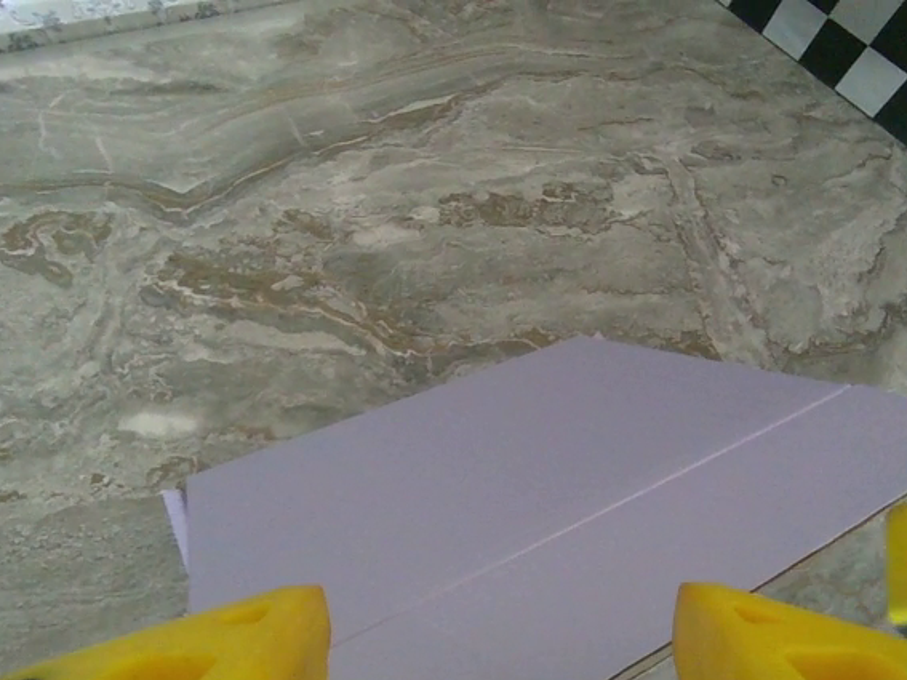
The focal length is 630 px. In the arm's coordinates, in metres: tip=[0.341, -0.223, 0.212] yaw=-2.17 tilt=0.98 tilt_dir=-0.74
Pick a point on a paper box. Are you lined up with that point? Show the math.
Paper box: pixel (503, 527)
Spot straight below the gripper: (475, 641)
Offset right in the image ≈ 0.010 m
Offset up in the image ≈ 0.029 m
Image right, in the arm's axes = (cos(yaw), sin(yaw)) = (cos(-2.17), sin(-2.17)) = (-0.564, -0.826)
Image up, in the arm's axes = (-sin(yaw), cos(yaw)) = (0.826, -0.564)
Move = offset right · image right + offset up · image up = 0.010 · (-0.564, -0.826) + 0.029 · (0.826, -0.564) = (0.018, -0.025) m
New position = tip + move = (0.341, -0.223) + (0.018, -0.025) = (0.359, -0.248) m
Length of the move = √(0.018² + (-0.025)²) = 0.031 m
Lined up (within 0.02 m)? 0.031 ≥ 0.02, so no
